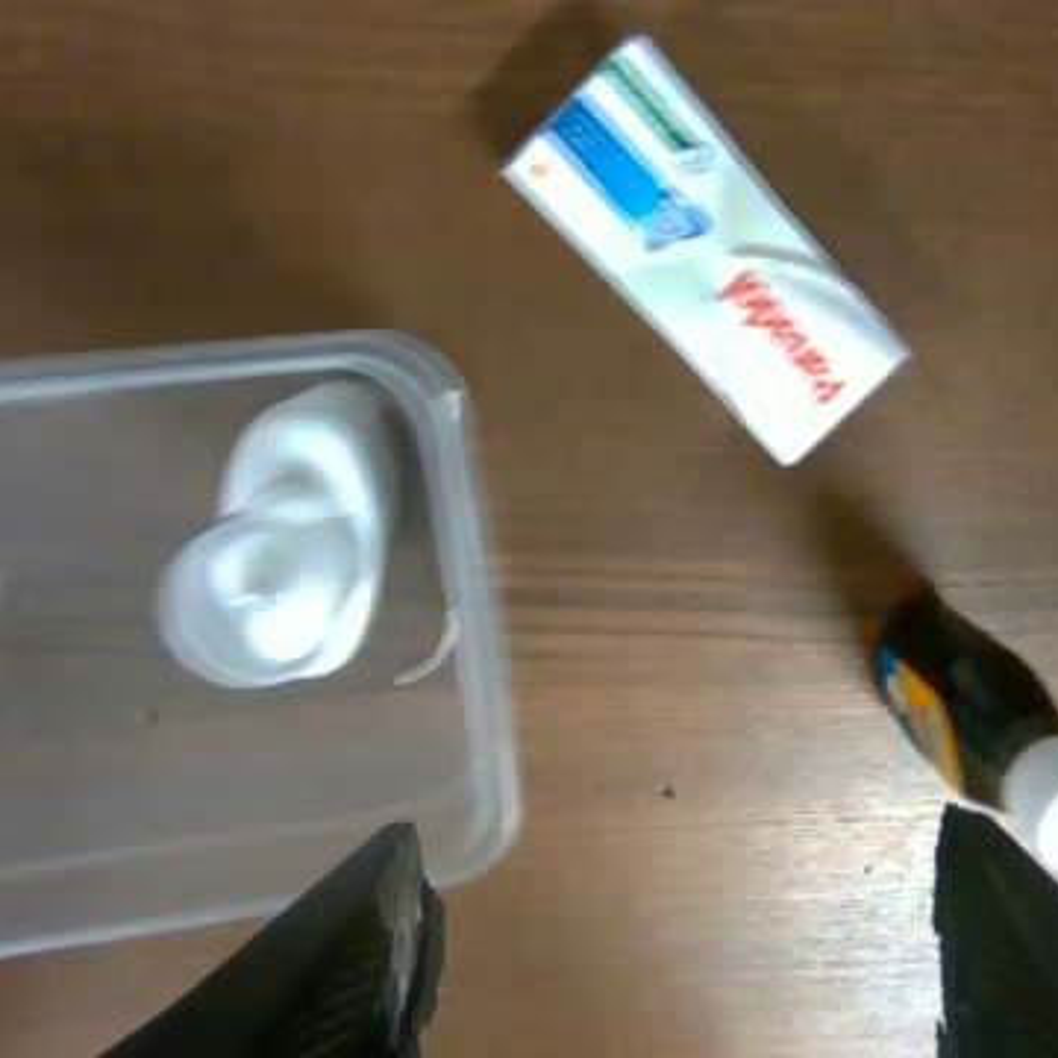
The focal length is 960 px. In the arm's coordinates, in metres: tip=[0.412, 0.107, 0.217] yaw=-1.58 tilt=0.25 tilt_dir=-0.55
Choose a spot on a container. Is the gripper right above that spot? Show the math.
Container: pixel (1, 792)
Where the gripper would land: (558, 486)
Error right in the picture ~ -0.187 m
Error up in the picture ~ -0.103 m
Picture right, in the arm's axes = (cos(yaw), sin(yaw)) = (cos(-1.58), sin(-1.58)) = (-0.009, -1.000)
Picture up, in the arm's axes = (-sin(yaw), cos(yaw)) = (1.000, -0.009)
Move = error right * picture right + error up * picture up = -0.187 * (-0.009, -1.000) + (-0.103) * (1.000, -0.009) = (-0.101, 0.188) m
New position = tip + move = (0.412, 0.107) + (-0.101, 0.188) = (0.311, 0.295) m
Distance to move = sqrt((-0.101)**2 + 0.188**2) = 0.213 m
Lined up (within 0.02 m)? 0.213 >= 0.02, so no
